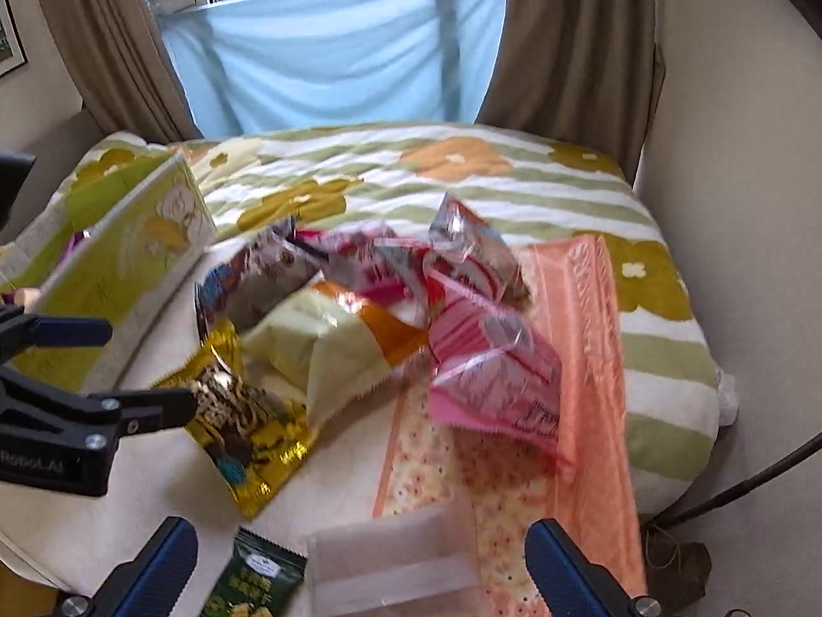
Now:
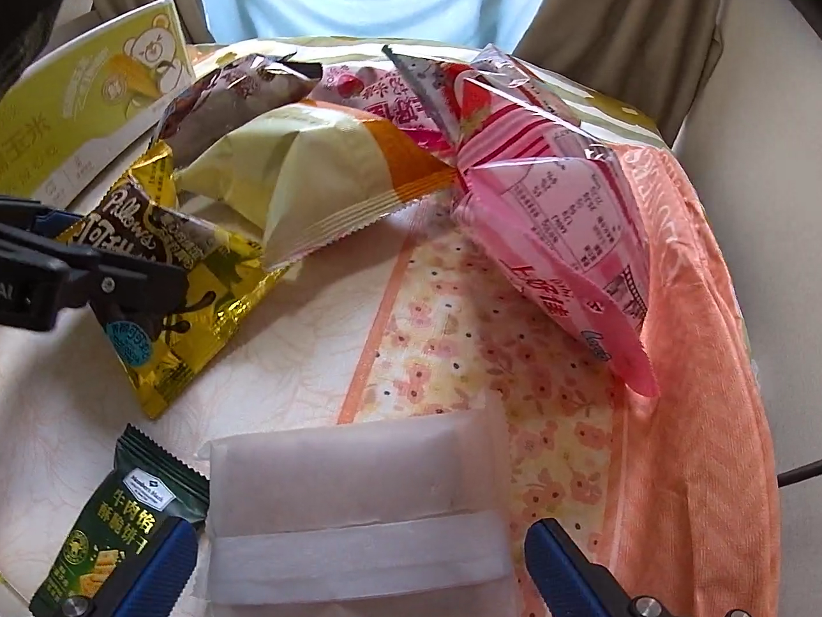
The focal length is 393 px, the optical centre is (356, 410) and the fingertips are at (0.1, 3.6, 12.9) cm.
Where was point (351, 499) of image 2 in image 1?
[387, 556]
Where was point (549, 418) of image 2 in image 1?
[502, 493]
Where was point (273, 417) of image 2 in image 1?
[333, 514]
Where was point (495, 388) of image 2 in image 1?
[465, 481]
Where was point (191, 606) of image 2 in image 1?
out of view
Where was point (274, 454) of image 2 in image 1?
[342, 538]
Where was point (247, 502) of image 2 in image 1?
[330, 564]
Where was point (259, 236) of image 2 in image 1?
[303, 396]
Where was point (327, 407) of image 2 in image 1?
[365, 506]
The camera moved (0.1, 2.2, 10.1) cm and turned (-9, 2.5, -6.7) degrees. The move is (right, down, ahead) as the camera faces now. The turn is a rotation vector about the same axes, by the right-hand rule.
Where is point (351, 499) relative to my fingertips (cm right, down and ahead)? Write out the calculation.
Same point in image 1: (387, 556)
Lens distortion: small
With the camera's turn undone = (387, 556) rotated by (9, -2.5, 6.7) degrees = (356, 491)
Shift in y = 491 - 499 = -8 px, too small to triangulate
Depth ≈ 10.8 cm
Right of the camera = (x - centre x) × depth / focal length = (351 - 356) × 10.8 / 393 = -0.1 cm
Down from the camera = (y - centre y) × depth / focal length = (499 - 410) × 10.8 / 393 = 2.4 cm
Offset = (right, down, depth) - fingertips = (-0.1, 2.4, 10.8) - (0.1, 3.6, 12.9) = (-0.2, -1.2, -2.1) cm
Between the fingers? maybe
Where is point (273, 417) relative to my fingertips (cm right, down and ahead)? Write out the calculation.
Same point in image 1: (333, 514)
Lens distortion: small
With the camera's turn undone = (333, 514) rotated by (9, -2.5, 6.7) degrees = (308, 446)
Shift in x = 308 - 273 = 35 px
Pixels from centre = 308 - 356 = -48 px
Depth = (focal length × move right - pixels from centre × move ahead) / shift = (393 × 0.1 - (-48) × 10.1) / 35 = (39.3 - (-484.8)) / 35 = 524.1 / 35 = 15.0 cm
Right of the camera = (x - centre x) × depth / focal length = (273 - 356) × 15.0 / 393 = -3.2 cm
Down from the camera = (y - centre y) × depth / focal length = (417 - 410) × 15.0 / 393 = 0.3 cm
Offset = (right, down, depth) - fingertips = (-3.2, 0.3, 15.0) - (0.1, 3.6, 12.9) = (-3.3, -3.3, 2.1) cm
Between the fingers? no
